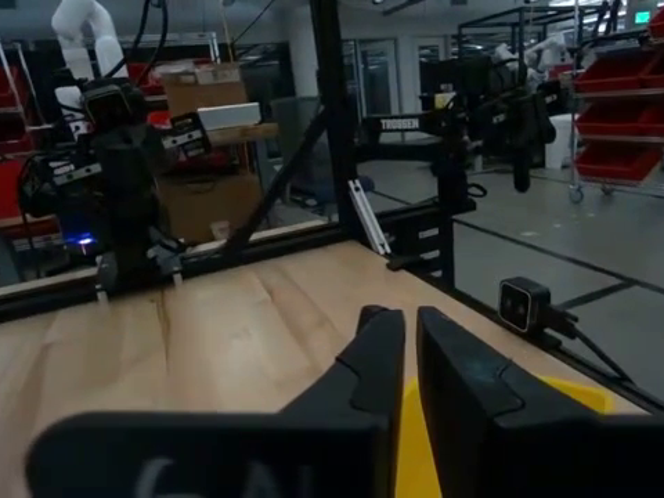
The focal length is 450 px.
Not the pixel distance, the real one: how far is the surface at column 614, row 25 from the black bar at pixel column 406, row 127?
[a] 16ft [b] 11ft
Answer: b
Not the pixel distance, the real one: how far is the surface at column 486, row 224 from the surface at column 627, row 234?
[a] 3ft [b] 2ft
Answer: a
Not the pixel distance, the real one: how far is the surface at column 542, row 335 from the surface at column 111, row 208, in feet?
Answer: 2ft
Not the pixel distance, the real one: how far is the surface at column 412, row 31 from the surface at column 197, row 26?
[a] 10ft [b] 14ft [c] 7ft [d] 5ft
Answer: c
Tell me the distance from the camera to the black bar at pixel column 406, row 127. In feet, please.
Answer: 3ft
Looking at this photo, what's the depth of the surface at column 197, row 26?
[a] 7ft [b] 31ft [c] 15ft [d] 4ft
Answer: c
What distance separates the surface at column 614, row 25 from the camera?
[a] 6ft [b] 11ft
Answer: b
